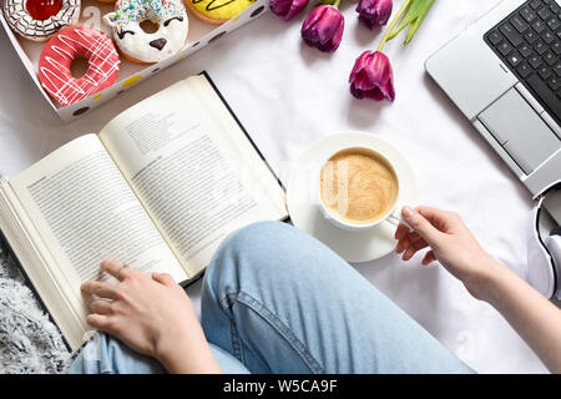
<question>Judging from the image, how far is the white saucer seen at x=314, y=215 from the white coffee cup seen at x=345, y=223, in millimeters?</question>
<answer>52 millimeters</answer>
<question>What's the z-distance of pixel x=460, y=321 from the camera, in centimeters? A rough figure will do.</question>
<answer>98 centimeters</answer>
